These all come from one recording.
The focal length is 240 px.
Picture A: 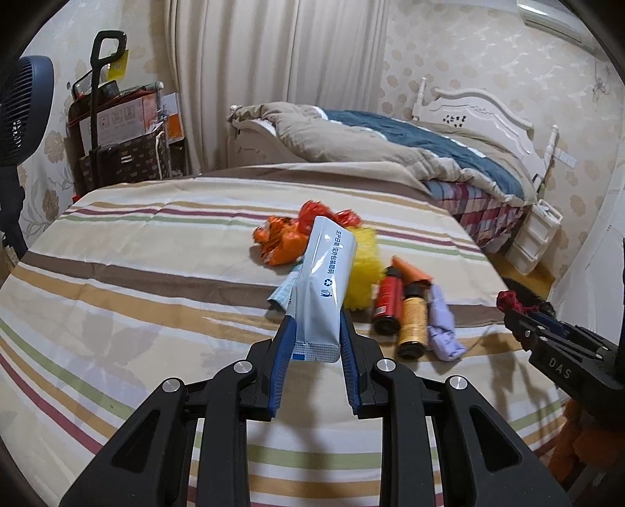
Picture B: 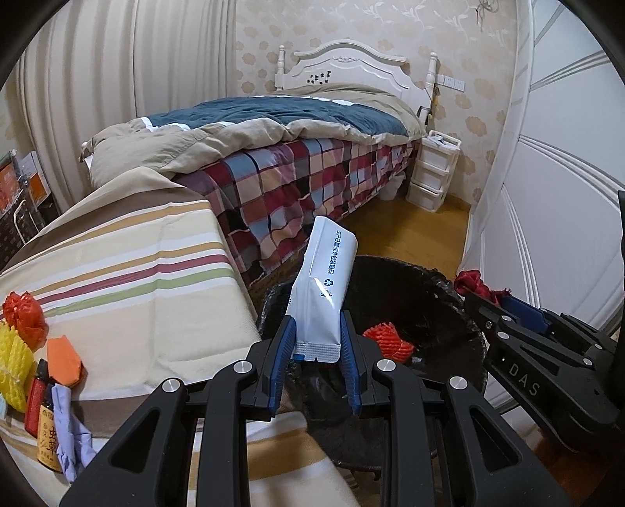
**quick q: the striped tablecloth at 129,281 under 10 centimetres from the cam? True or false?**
False.

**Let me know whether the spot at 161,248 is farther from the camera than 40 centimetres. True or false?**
False.

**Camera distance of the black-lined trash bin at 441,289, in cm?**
29.2 centimetres.

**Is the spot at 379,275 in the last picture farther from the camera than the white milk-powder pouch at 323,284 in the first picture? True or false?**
True.

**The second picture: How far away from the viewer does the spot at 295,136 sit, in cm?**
59.1 centimetres.

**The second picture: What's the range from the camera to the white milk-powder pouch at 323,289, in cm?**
12.3 centimetres.

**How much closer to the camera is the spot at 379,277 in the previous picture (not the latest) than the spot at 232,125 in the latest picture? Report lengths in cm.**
24.3 centimetres.

